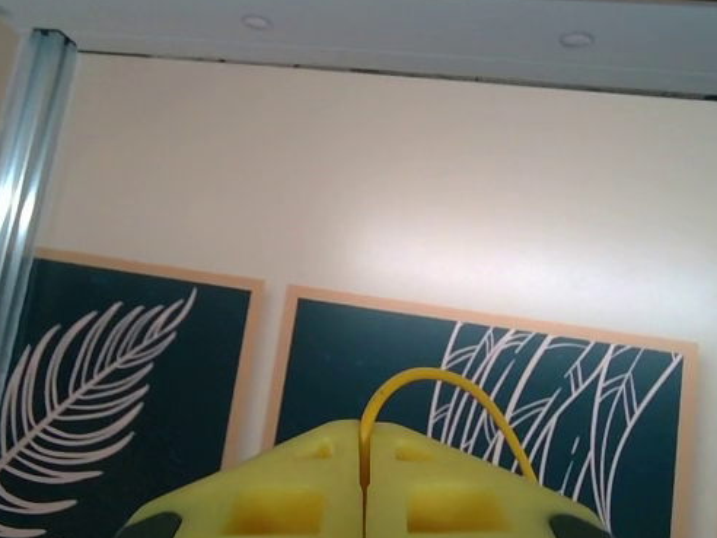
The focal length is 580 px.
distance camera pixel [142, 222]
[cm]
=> I'd say 52.0cm.
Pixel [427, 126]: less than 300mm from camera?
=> no
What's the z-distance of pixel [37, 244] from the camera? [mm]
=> Maybe 532mm.
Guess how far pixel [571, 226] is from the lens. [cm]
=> The depth is 46.8cm.
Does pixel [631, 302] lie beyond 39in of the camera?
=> no
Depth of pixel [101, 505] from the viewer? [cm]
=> The depth is 49.5cm.
